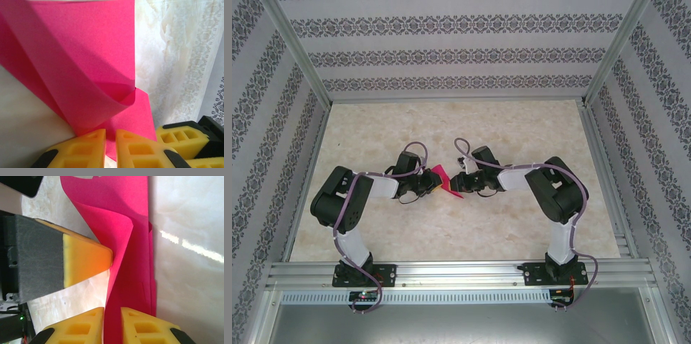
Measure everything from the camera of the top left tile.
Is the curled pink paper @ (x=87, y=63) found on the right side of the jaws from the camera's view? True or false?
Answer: false
